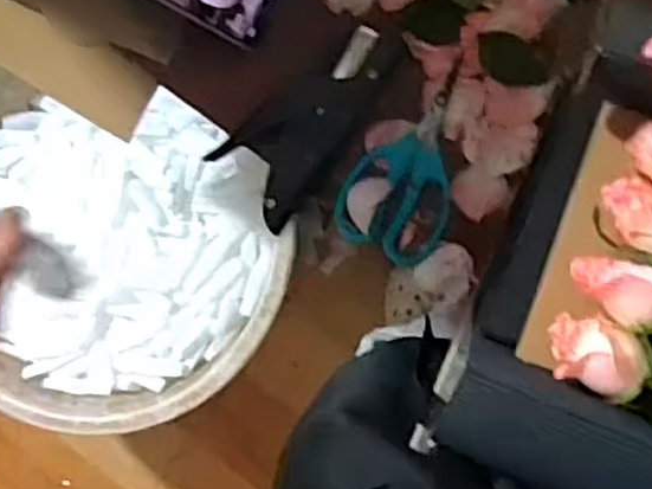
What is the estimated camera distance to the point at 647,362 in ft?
1.362

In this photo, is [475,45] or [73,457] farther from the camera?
[73,457]

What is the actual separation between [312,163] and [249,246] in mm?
635

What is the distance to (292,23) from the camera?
0.592 metres

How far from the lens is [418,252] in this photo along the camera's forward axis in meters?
0.588

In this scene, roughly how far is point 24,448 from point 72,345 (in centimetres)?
52.4

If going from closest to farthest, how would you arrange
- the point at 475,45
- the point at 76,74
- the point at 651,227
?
1. the point at 651,227
2. the point at 475,45
3. the point at 76,74

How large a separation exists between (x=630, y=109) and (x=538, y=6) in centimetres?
14.7

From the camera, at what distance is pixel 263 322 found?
111.3cm

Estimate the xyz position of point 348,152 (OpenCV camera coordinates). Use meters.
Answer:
(0.016, -0.064, 0.594)

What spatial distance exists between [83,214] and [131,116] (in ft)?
1.200

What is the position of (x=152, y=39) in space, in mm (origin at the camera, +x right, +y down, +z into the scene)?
(-117, -138, 574)

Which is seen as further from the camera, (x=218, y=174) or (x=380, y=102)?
(x=218, y=174)

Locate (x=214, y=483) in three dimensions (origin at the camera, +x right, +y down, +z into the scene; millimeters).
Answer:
(-213, 458, 1649)

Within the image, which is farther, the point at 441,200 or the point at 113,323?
the point at 113,323

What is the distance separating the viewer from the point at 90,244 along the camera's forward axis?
1205mm

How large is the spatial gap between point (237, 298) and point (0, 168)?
1.335ft

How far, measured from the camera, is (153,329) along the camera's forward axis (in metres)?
1.235

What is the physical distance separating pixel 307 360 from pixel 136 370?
0.442 m

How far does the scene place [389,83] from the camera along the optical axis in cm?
58.5

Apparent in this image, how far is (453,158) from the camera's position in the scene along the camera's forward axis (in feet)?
1.898

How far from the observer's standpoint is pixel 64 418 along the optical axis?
1.118 metres

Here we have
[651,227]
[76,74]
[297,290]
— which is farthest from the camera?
[297,290]
